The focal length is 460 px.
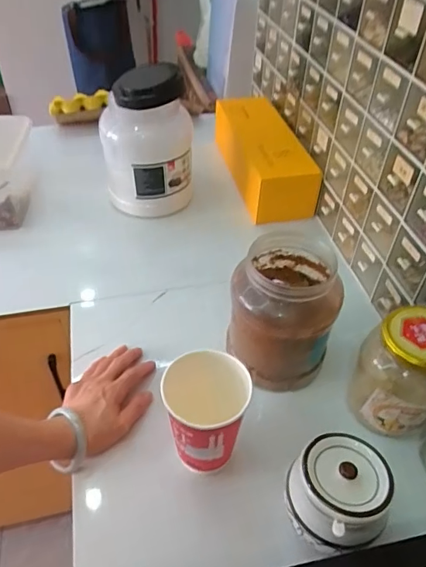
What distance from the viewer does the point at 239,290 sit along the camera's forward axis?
560 mm

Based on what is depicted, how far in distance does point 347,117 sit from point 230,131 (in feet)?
1.106

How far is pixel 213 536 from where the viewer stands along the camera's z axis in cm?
48.7

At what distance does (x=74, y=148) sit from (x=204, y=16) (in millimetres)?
597

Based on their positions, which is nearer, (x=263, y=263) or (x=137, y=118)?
(x=263, y=263)

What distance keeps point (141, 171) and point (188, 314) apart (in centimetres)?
26.0

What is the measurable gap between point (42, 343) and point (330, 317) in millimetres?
475

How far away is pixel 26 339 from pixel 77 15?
3.093ft

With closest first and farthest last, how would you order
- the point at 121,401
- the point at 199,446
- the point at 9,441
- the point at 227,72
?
the point at 9,441
the point at 199,446
the point at 121,401
the point at 227,72

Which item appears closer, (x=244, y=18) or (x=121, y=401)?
(x=121, y=401)

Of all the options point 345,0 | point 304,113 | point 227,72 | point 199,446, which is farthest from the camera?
point 227,72

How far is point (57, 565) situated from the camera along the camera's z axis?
118.6 centimetres

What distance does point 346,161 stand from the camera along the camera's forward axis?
757 millimetres

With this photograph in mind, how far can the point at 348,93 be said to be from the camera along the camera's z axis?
0.715 meters

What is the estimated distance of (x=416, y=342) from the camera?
1.556 feet

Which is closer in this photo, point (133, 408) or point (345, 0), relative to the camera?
point (133, 408)

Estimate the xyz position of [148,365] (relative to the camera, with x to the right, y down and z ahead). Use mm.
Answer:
(-86, 109, 605)

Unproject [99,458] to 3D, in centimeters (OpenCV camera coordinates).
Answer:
(-13.0, 20.1, 52.2)

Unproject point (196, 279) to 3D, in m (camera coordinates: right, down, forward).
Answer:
(-0.027, -0.006, 0.760)

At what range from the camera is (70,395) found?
1.795ft

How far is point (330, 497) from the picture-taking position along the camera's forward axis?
1.367 feet

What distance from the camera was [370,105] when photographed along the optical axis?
65.2 centimetres

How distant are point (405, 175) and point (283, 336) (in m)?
0.283
